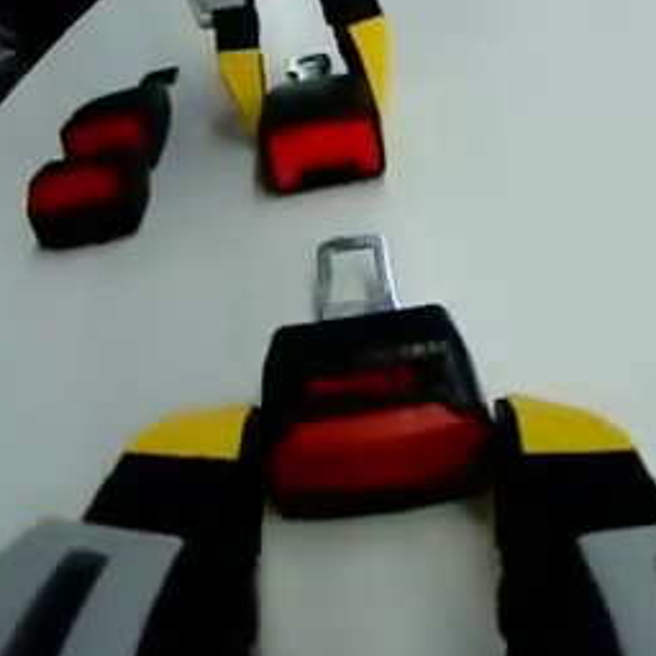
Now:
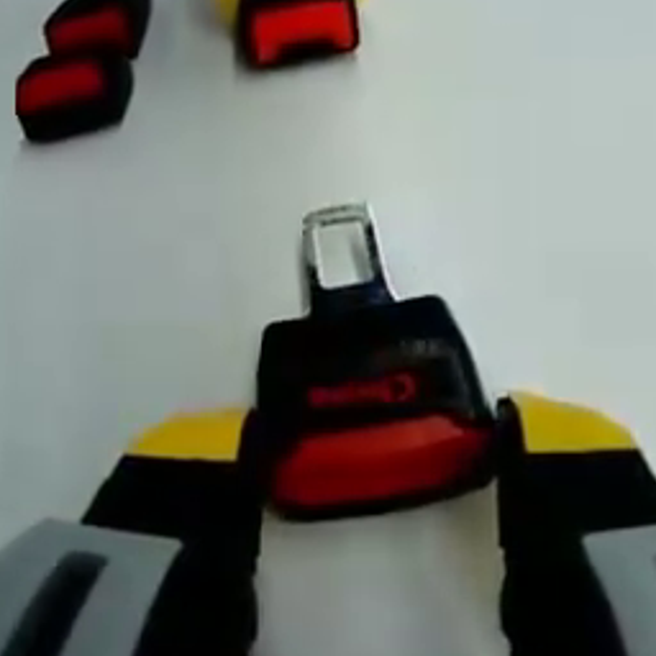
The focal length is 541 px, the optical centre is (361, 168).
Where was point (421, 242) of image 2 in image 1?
hidden
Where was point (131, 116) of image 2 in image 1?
[147, 226]
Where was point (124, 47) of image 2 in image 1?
[141, 154]
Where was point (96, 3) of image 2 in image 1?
[114, 110]
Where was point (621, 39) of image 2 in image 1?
[650, 126]
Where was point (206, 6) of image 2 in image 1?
[226, 117]
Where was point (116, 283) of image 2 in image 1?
[125, 393]
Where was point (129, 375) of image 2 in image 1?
hidden
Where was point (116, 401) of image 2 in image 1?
hidden
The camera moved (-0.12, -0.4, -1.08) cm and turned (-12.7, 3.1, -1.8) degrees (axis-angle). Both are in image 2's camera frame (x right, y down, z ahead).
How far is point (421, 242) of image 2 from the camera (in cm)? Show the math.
Same point in image 1: hidden, so can't triangulate
Estimated depth ≈ 16.8 cm
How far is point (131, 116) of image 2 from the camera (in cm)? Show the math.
Same point in image 1: (147, 226)
Lens distortion: too large to triangulate
Estimated depth ≈ 22.7 cm
